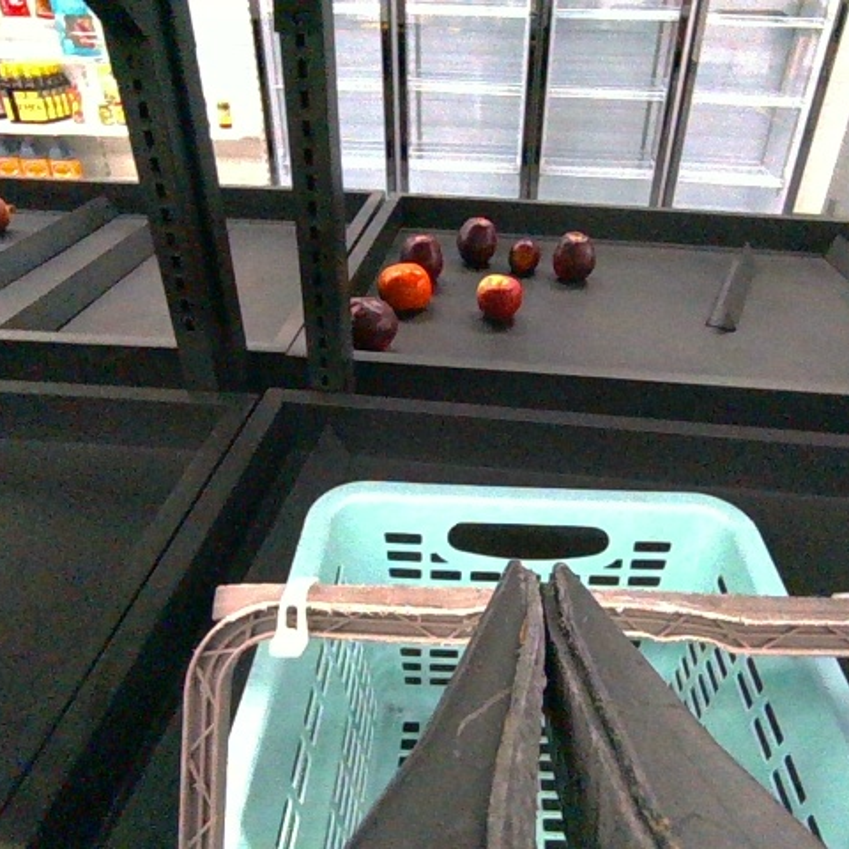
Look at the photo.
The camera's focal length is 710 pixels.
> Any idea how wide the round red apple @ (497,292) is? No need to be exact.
The true width of the round red apple @ (497,292) is 7 centimetres.
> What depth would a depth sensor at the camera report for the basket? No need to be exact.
The range from the camera to the basket is 39 centimetres.
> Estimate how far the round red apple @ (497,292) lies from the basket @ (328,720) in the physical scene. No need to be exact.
A string stretched from the basket @ (328,720) to the round red apple @ (497,292) would measure 87 centimetres.
